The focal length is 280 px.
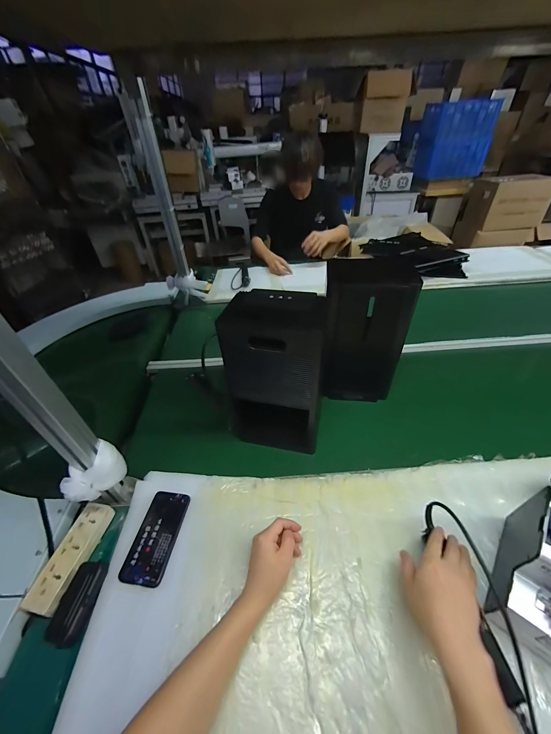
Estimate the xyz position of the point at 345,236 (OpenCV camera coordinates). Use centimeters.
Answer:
(40.3, -75.2, 163.2)

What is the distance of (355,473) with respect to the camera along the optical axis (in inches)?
24.60

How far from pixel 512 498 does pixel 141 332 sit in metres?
1.249

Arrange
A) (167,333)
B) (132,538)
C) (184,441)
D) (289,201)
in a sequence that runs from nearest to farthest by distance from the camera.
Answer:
(132,538) → (184,441) → (167,333) → (289,201)

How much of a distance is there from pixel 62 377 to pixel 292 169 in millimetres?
1384

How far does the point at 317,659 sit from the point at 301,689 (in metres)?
0.038

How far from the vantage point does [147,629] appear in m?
0.447

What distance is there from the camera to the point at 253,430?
0.662 meters

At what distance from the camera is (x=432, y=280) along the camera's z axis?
1377 mm

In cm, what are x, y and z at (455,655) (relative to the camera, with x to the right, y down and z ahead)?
(21.0, 33.5, 33.0)

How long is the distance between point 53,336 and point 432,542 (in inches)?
56.94

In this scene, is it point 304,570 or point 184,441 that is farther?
point 184,441

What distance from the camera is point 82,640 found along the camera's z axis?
1.437 ft

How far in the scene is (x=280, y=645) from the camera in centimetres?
42.7

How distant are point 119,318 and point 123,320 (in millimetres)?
27

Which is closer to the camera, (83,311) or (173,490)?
(173,490)

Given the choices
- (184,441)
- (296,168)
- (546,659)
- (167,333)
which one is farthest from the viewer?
(296,168)

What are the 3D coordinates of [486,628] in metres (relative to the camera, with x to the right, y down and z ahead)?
(0.304, 0.376, 0.408)

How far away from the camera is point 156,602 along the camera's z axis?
1.542 ft

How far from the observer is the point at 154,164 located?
940mm

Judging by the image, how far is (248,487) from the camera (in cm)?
60.7

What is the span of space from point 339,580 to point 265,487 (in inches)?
8.22

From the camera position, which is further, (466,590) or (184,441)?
(184,441)
